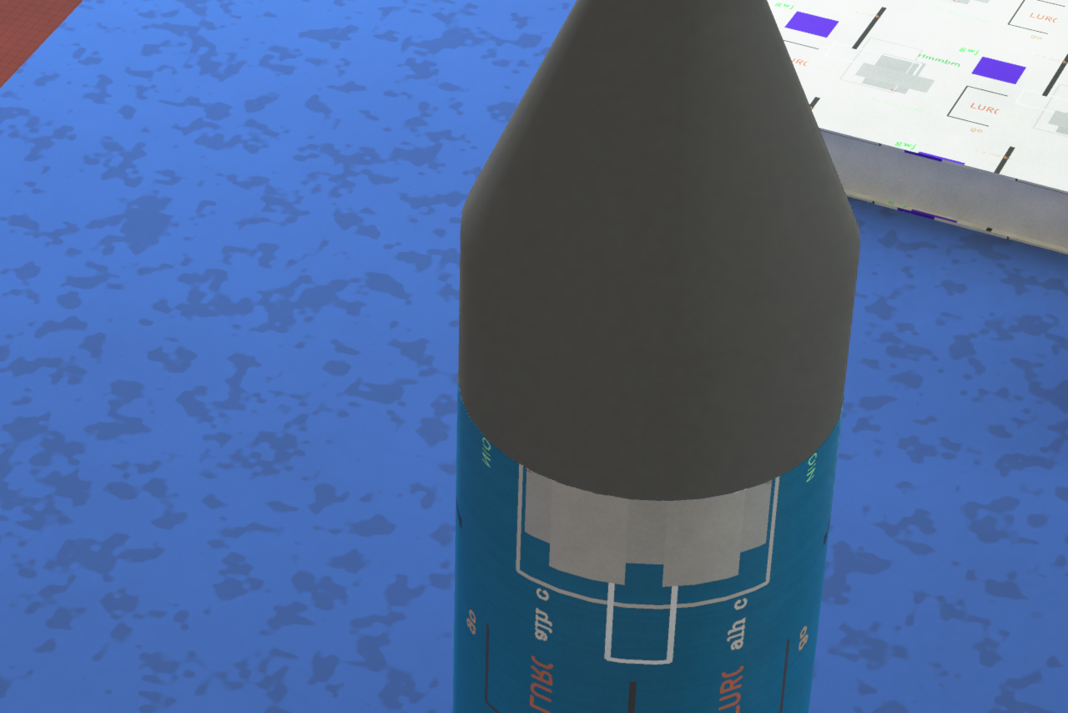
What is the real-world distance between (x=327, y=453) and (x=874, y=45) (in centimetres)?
25.0

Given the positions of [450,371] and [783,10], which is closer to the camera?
[450,371]

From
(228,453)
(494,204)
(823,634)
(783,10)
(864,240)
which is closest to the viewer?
(494,204)

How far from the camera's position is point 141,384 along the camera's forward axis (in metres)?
0.826

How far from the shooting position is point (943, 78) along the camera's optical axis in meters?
0.928

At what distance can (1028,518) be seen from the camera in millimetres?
789

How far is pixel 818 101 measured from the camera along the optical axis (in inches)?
36.03

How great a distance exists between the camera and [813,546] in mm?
585

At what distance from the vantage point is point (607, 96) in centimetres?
52.5

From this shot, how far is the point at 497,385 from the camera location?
55.6 centimetres

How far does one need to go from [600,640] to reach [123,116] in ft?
1.351

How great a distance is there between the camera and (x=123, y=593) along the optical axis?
0.755m

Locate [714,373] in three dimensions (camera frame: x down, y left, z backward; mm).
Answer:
(3, -33, -537)

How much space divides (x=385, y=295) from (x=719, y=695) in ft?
0.987

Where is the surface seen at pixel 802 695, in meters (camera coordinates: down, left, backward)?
(0.070, -0.055, -0.612)

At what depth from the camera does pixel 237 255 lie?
2.880 ft

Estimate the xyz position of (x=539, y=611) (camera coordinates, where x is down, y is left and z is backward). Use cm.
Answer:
(5.0, -0.1, -57.8)

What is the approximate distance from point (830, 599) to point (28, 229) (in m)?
0.279

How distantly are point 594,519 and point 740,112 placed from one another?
8.5 cm

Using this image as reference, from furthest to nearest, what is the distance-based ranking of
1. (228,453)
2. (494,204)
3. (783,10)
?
(783,10)
(228,453)
(494,204)

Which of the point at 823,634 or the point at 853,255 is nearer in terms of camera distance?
the point at 853,255

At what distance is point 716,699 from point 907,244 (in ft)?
1.086
